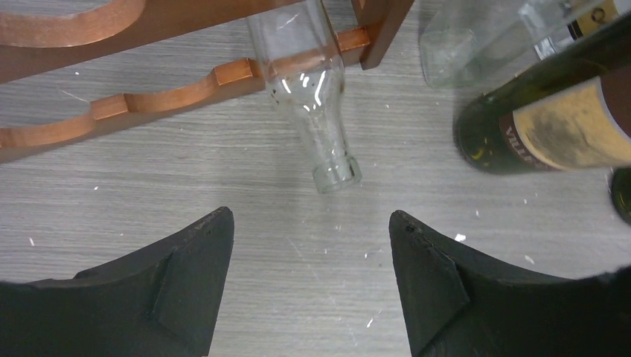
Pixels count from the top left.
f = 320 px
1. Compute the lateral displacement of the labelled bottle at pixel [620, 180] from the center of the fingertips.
Right 26.6 cm
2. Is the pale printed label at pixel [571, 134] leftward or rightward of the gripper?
Right
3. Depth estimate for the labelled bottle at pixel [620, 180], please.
Around 27.5 cm
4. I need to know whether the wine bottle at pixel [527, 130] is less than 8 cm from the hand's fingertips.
No
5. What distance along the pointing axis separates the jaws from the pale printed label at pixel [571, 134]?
Around 3.9 cm
